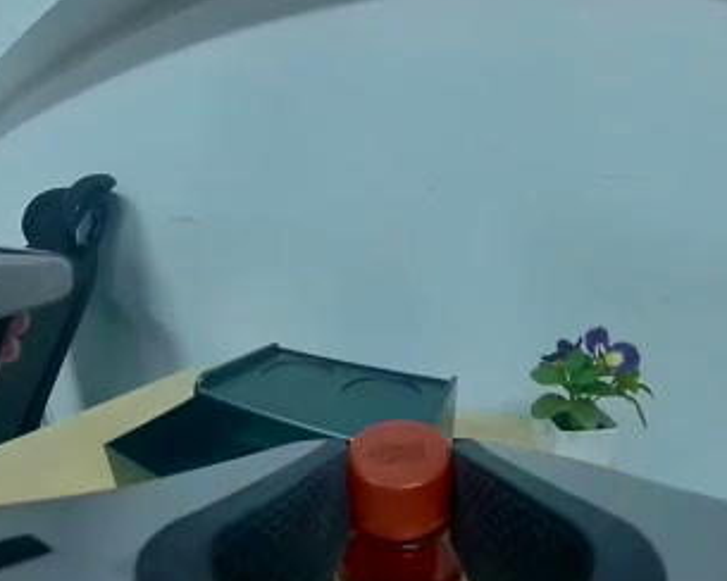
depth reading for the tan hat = no tan hat in view
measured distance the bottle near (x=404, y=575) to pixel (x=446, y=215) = 0.417 metres
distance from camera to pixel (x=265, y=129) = 0.542 metres
